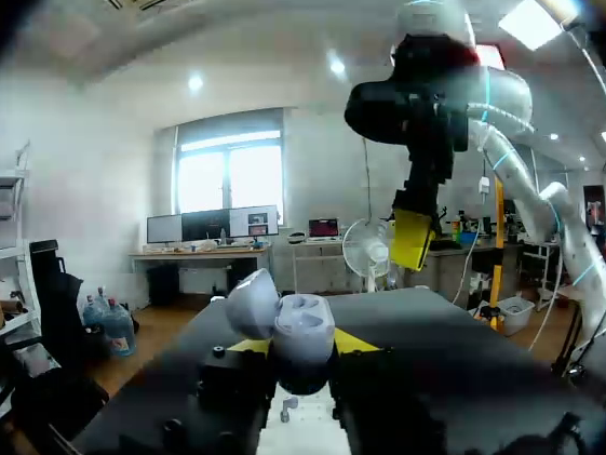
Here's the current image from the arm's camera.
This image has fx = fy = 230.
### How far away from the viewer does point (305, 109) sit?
It's roughly 281.7 centimetres from the lens.

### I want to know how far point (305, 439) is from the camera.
I'd estimate 15.8 centimetres.

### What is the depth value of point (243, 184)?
Close to 299.2 centimetres.

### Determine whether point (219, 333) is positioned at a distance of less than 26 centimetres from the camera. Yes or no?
No.

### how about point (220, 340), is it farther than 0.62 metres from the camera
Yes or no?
No.

